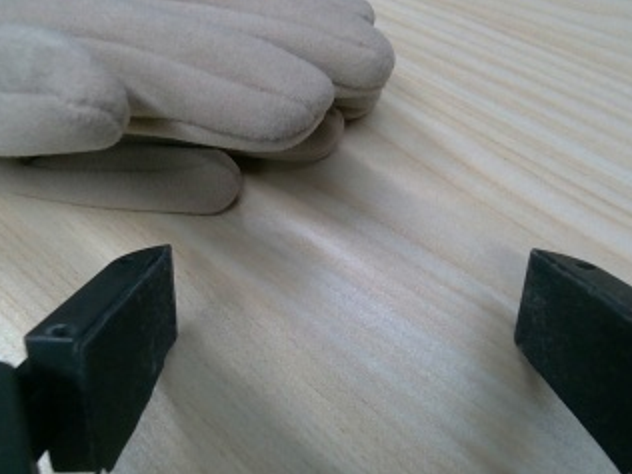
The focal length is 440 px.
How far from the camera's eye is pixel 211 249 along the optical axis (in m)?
0.12

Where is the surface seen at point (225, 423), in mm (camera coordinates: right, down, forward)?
(-20, 41, 96)

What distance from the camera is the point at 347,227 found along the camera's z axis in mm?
120

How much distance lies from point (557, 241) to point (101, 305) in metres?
0.11

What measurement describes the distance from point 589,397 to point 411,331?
1.64 inches

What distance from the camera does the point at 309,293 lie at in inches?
4.36

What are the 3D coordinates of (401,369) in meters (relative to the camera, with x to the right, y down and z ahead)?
(0.020, 0.031, 0.102)

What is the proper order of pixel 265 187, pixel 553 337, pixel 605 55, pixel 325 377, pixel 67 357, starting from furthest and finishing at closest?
pixel 605 55
pixel 265 187
pixel 325 377
pixel 553 337
pixel 67 357

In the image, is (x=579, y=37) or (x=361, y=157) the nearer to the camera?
(x=361, y=157)

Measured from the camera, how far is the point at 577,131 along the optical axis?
13.7 centimetres

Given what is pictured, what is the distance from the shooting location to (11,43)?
80 millimetres

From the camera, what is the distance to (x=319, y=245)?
0.384 feet

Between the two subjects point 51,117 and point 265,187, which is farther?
point 265,187

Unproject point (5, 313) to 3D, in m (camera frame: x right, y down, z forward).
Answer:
(-0.077, 0.019, 0.105)

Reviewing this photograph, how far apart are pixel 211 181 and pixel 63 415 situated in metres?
0.07

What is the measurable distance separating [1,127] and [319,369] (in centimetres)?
8.4

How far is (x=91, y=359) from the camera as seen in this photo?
6.0 cm

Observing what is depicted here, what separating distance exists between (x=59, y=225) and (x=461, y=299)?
10.9 cm

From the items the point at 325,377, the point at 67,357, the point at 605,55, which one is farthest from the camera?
the point at 605,55

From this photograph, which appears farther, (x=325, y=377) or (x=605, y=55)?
(x=605, y=55)

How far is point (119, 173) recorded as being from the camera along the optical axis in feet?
0.40

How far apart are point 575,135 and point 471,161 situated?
3.5 cm

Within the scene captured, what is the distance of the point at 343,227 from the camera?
0.12 metres
